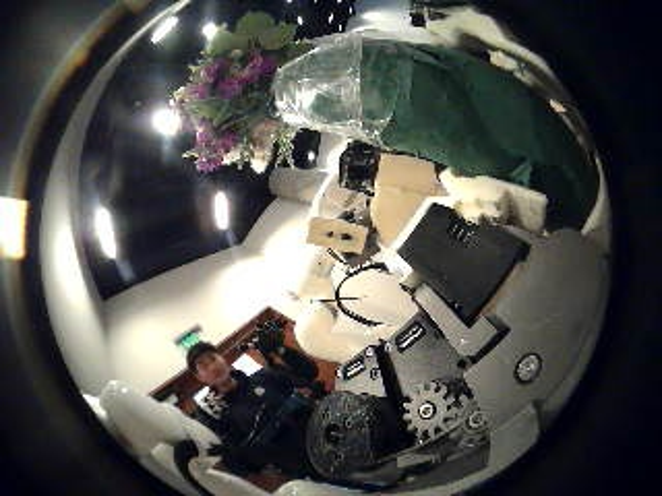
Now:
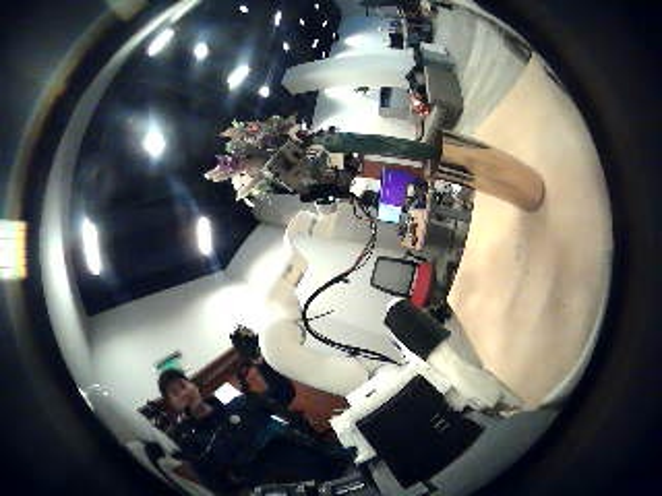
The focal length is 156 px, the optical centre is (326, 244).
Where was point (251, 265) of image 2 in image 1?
[268, 237]
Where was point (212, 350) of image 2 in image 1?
[230, 324]
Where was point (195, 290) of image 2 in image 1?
[212, 265]
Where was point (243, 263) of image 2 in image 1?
[260, 235]
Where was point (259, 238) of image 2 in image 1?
[276, 212]
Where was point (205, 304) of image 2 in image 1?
[223, 279]
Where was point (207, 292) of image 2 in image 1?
[225, 266]
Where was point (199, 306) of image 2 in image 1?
[216, 281]
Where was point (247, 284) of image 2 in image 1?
[264, 255]
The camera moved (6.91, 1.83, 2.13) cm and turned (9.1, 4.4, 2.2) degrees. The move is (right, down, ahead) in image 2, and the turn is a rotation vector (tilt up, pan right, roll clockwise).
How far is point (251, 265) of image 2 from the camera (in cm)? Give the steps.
Match in image 1: (268, 237)
Lens distortion: small
Without the rotation = (268, 237) rotated by (-9.1, -4.4, -2.2) degrees = (254, 265)
Disparity in x = 254 - 251 = 3 px, too small to triangulate
Depth by eye ≈ 238.8 cm
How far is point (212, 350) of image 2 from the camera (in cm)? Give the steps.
Match in image 1: (230, 324)
Lens distortion: too large to triangulate
Depth by eye ≈ 109.7 cm
